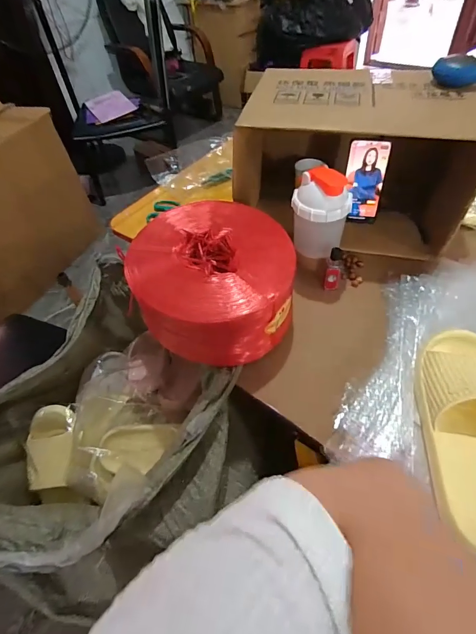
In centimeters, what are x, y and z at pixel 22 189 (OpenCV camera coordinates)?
(-98.0, -58.1, 154.5)

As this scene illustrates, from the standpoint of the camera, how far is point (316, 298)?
0.64m

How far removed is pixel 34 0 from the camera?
179.1 centimetres

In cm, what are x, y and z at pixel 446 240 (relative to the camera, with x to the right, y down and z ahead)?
(38.6, -14.4, 65.0)

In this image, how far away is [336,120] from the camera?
544mm

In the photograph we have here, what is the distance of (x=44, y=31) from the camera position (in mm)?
1978

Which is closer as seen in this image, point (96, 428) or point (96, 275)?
point (96, 428)

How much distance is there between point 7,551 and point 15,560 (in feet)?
0.06

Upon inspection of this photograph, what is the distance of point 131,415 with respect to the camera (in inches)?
28.88

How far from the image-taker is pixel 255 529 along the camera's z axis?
181mm

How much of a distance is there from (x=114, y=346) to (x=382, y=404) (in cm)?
65.5

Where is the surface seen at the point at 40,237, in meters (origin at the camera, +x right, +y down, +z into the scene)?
(-1.014, -0.412, 1.765)

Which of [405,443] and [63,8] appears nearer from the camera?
[405,443]

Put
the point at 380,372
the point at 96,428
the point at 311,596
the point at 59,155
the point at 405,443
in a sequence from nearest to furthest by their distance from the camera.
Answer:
the point at 311,596
the point at 405,443
the point at 380,372
the point at 96,428
the point at 59,155

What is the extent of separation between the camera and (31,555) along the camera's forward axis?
18.42 inches

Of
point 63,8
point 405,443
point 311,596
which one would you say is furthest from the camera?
point 63,8

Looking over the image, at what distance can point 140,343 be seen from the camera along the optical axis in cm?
80.8

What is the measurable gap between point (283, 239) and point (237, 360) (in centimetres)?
21.4

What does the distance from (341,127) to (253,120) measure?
0.14 meters

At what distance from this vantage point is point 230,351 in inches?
23.39

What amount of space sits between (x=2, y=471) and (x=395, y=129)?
0.86 meters

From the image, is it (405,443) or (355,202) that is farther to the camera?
(355,202)

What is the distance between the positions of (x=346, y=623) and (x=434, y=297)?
51.6 centimetres
